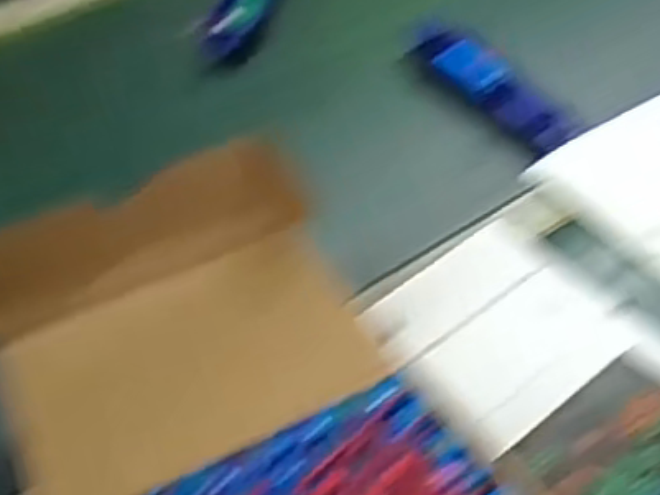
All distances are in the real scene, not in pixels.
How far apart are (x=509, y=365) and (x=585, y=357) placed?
0.040 metres

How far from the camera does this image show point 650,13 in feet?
2.842

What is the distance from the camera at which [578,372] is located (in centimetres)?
46.1

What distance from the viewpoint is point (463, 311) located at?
49.6cm

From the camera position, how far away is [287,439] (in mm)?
391

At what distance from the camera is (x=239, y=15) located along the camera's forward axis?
28.19 inches

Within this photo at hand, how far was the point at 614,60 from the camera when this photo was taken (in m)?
0.876

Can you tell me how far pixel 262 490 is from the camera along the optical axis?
0.367m

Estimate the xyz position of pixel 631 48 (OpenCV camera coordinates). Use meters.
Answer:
(0.287, -0.190, 0.872)

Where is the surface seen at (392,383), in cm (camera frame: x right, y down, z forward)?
(2.8, 6.0, 40.4)

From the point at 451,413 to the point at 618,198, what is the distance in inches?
7.80

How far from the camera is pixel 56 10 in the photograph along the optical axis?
0.712m

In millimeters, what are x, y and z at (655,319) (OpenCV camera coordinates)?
(173, 38, 479)

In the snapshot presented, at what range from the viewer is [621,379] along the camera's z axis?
0.458 m

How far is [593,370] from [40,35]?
453mm

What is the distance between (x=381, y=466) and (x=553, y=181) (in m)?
0.262
